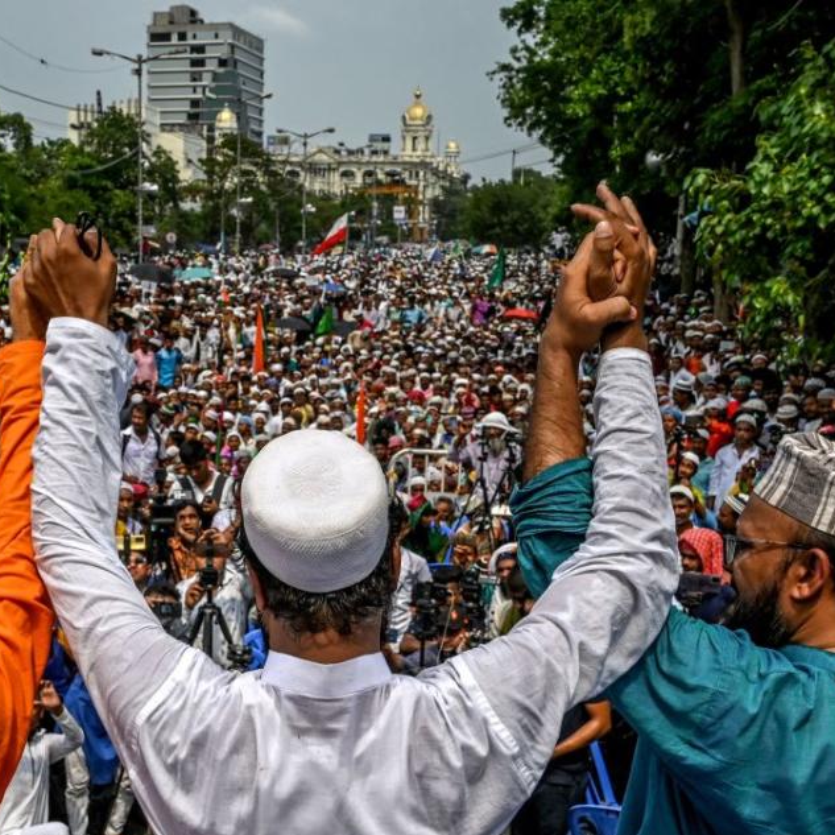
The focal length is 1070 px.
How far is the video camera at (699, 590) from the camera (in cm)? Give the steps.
Opposite edges: (675, 592), (721, 592)
Physical size ~ 20.3 cm
Size in the image = 721 - 675 = 46 px
Depth = focal length * physical size / size in the image = 1070 * 20.3 / 46 = 472.2 cm
